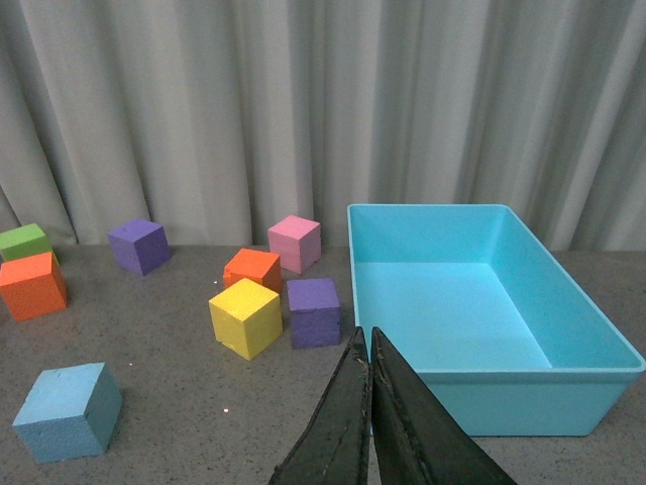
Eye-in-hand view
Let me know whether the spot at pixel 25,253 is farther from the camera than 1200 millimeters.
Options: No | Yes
No

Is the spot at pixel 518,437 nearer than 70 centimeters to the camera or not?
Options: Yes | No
Yes

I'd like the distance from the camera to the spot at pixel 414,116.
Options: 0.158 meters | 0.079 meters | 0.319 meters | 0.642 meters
0.642 meters

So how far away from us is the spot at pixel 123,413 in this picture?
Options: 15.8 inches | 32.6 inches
15.8 inches

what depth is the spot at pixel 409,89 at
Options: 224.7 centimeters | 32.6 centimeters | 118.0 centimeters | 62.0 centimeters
62.0 centimeters

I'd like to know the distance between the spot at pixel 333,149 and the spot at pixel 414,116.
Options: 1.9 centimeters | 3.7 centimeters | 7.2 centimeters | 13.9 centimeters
13.9 centimeters

